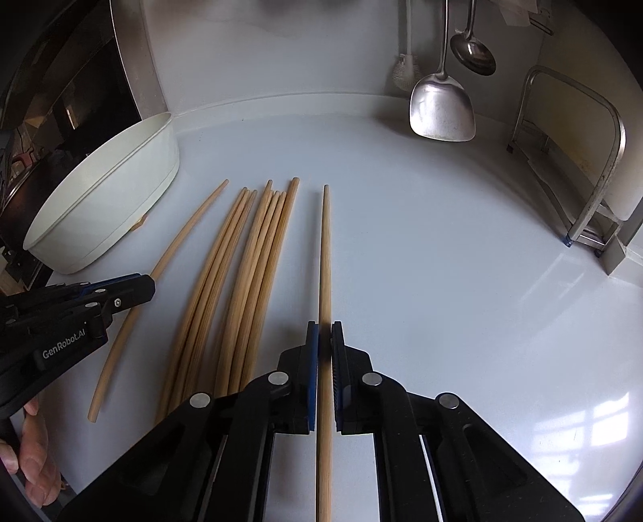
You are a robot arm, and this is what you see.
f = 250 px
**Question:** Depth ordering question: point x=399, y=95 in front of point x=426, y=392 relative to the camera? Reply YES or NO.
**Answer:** NO

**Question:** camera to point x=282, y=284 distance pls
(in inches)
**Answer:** 6.5

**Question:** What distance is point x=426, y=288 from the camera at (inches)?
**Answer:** 6.1

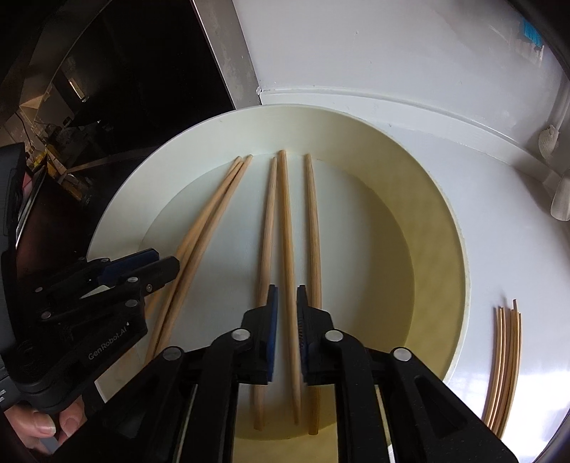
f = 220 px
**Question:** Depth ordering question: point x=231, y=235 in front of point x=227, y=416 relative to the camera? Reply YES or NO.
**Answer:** NO

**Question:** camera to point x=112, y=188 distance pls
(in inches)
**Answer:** 12.3

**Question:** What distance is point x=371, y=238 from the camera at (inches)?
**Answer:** 6.3

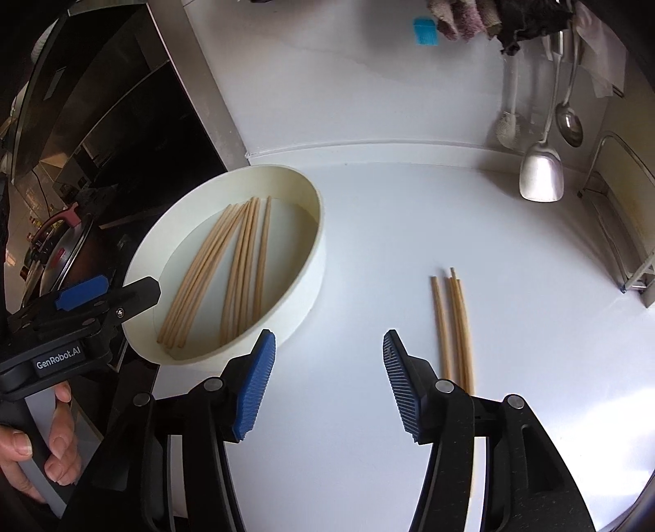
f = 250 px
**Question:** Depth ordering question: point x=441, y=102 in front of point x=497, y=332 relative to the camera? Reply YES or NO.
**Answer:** NO

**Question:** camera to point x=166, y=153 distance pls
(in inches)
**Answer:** 14.1

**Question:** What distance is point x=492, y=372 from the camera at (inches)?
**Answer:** 7.7

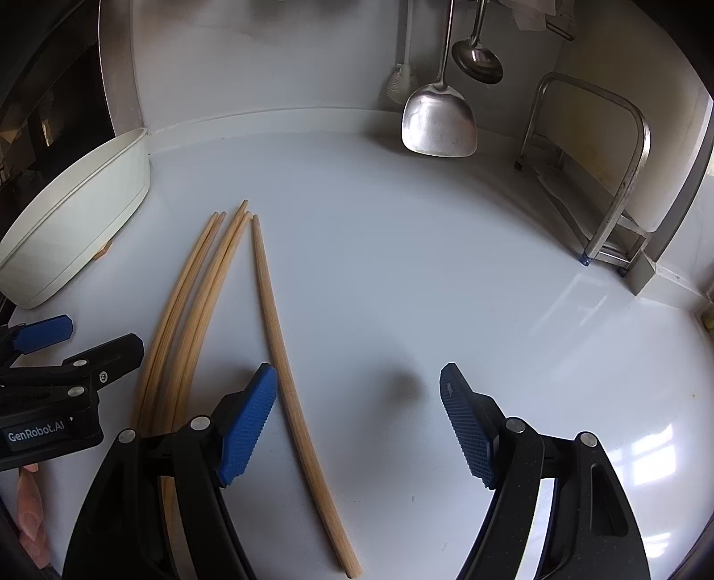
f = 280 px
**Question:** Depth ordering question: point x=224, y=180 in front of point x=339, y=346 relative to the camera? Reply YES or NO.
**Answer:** NO

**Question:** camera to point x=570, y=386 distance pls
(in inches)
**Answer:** 5.0

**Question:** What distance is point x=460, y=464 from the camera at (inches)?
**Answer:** 4.1

